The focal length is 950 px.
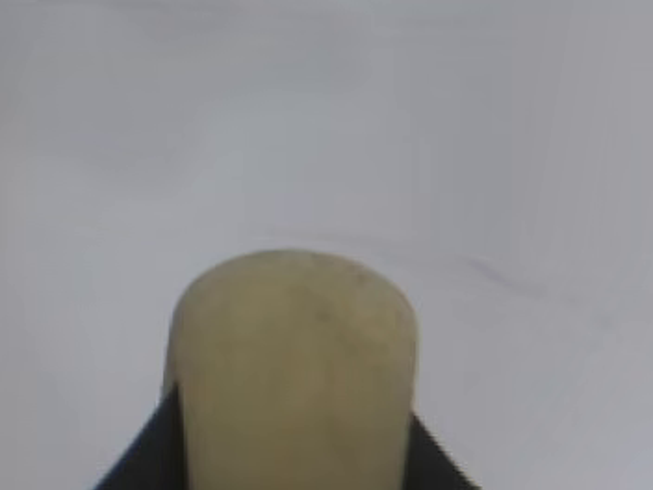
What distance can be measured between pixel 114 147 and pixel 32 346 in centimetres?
7.0

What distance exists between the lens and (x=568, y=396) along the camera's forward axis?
30.5 cm

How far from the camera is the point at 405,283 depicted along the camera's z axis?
1.007ft

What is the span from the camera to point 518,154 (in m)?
0.308

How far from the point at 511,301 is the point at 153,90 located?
0.442 ft

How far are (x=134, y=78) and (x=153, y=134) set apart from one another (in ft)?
0.065

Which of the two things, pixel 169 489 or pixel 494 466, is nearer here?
pixel 169 489

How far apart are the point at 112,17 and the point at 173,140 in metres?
0.046

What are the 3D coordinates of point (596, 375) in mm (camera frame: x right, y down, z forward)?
(84, 41, 305)

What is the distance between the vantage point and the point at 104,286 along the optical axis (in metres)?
0.308

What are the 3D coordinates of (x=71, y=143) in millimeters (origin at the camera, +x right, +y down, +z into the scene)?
(-84, -33, 310)

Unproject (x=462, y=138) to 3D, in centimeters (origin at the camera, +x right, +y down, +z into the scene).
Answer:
(4.4, -3.5, 30.8)

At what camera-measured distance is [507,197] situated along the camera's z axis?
1.008 feet

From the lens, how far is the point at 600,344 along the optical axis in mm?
305

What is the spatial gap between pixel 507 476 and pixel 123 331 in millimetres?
130

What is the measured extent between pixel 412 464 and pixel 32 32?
0.843ft

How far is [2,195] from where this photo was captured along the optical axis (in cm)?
31.0

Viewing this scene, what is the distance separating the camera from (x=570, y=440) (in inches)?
11.99

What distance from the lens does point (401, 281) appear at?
30.7 cm

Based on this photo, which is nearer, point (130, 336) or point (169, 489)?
point (169, 489)

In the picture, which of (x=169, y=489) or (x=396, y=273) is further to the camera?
(x=396, y=273)
